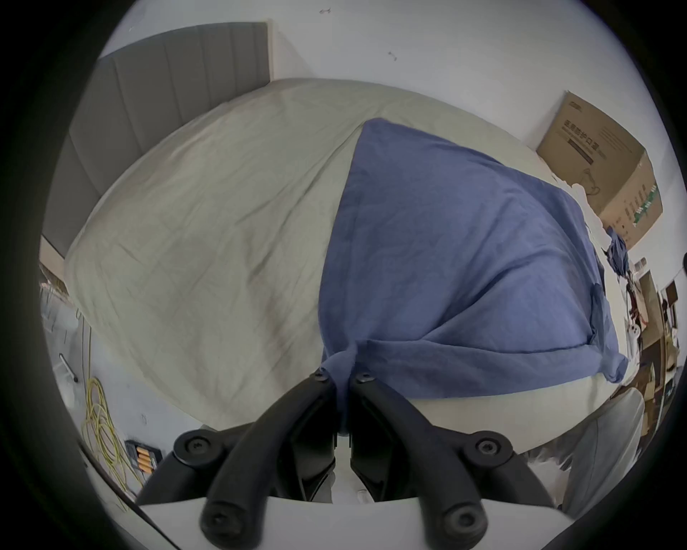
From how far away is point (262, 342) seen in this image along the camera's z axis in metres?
0.131

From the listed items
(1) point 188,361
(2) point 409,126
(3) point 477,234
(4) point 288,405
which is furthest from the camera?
(2) point 409,126

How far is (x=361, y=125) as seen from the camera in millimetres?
316

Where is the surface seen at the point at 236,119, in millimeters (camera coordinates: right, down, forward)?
(-241, -351, 325)

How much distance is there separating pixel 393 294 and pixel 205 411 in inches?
6.79

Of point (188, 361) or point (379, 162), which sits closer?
point (188, 361)

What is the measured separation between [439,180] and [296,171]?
19.6 cm

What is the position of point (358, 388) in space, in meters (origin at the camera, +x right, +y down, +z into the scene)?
(0.006, 0.048, 0.078)

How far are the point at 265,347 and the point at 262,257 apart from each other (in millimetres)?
75

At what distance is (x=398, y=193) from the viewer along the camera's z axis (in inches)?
8.67

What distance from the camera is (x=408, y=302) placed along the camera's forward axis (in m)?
0.159

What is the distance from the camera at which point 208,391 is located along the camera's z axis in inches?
4.28

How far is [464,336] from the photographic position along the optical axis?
152mm

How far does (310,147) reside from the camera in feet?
0.846

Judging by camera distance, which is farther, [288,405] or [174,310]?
[174,310]

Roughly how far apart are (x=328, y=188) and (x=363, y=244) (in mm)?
85

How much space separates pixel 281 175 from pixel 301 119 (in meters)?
0.210

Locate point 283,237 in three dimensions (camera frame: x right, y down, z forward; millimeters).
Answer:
(-54, -34, 175)

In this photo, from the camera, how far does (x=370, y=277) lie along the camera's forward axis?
0.541 ft

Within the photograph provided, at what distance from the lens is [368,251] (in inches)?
6.94

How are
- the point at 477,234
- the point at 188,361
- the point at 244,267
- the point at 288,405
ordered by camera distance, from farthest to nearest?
the point at 477,234 > the point at 244,267 > the point at 188,361 > the point at 288,405

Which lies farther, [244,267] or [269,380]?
[244,267]

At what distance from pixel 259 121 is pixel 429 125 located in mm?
387
